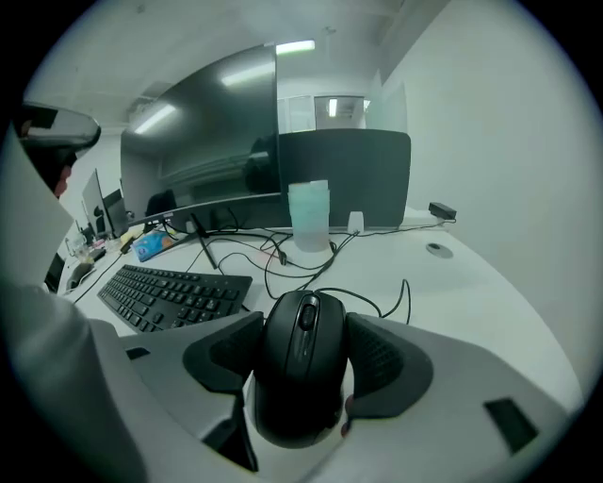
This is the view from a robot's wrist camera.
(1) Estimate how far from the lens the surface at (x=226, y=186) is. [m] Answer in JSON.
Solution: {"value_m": 0.304}
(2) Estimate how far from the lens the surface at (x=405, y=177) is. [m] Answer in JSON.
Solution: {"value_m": 0.330}
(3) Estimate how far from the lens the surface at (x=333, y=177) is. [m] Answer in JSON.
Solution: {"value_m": 0.360}
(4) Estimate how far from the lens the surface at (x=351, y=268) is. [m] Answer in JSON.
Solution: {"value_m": 0.266}
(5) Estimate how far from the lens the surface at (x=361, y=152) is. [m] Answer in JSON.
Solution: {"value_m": 0.318}
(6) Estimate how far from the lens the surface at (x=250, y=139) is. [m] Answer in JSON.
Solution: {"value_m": 0.259}
